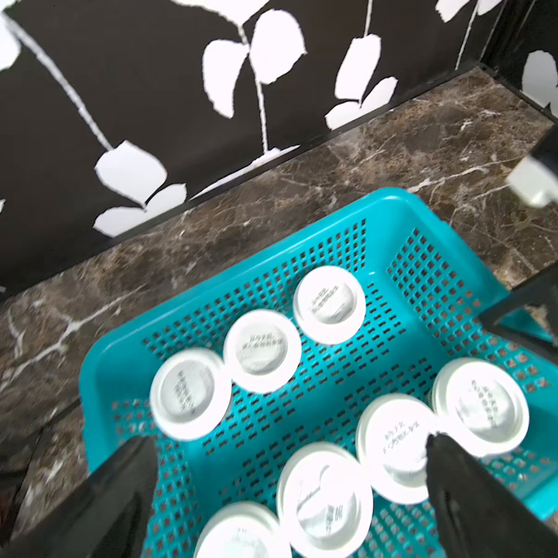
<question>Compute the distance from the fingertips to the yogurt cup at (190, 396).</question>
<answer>210 millimeters</answer>
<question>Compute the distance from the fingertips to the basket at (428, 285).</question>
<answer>275 millimeters</answer>
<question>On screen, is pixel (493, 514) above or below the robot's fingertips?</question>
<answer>below</answer>
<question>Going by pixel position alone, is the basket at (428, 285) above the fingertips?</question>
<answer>yes</answer>
